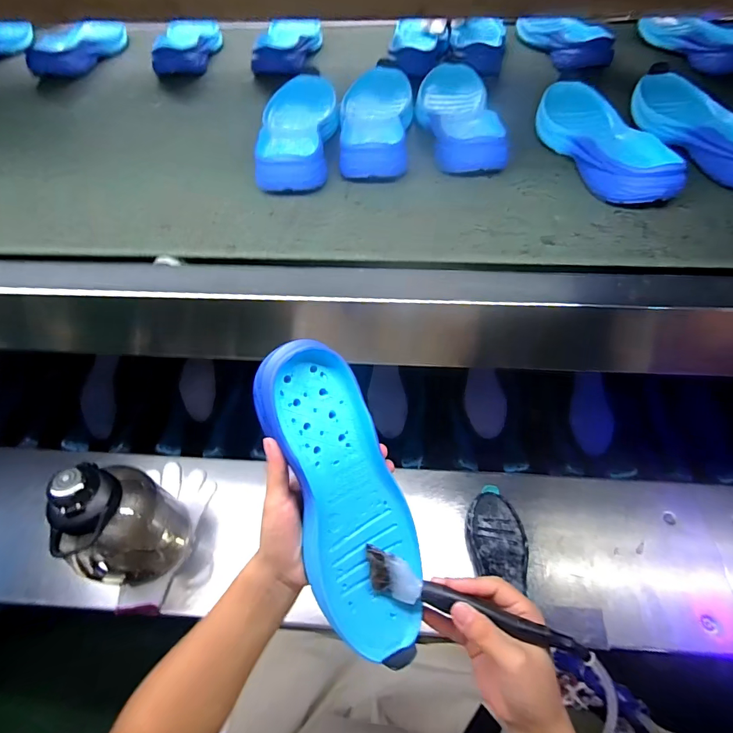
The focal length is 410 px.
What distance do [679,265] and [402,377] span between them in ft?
1.588

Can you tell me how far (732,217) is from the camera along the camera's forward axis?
418 mm

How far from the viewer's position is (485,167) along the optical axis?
17.63 inches

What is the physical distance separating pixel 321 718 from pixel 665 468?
2.326ft

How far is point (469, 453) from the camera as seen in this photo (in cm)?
75.2

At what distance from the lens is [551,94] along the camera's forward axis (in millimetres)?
532

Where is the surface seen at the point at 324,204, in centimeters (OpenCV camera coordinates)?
(-4.6, -17.9, 44.8)

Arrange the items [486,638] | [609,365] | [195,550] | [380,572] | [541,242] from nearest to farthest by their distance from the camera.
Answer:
[486,638] < [380,572] < [541,242] < [195,550] < [609,365]

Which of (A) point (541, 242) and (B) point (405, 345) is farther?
(B) point (405, 345)

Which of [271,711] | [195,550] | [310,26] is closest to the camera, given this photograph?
[271,711]

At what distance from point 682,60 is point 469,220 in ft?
1.929

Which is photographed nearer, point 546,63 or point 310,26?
point 546,63

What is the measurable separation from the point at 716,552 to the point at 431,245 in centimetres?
67.0

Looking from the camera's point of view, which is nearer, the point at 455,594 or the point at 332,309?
the point at 455,594

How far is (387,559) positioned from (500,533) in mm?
358

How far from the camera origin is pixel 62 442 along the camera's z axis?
0.751m

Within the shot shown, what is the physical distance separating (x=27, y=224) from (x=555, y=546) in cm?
81.0

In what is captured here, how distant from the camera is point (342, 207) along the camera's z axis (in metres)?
0.442

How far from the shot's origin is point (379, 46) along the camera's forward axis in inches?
27.69

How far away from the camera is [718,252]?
391 millimetres

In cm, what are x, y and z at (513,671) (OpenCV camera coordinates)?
(10.5, 21.7, 28.8)

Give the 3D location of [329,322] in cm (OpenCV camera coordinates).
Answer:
(-7.2, -8.6, 79.2)

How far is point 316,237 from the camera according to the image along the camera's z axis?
1.359ft
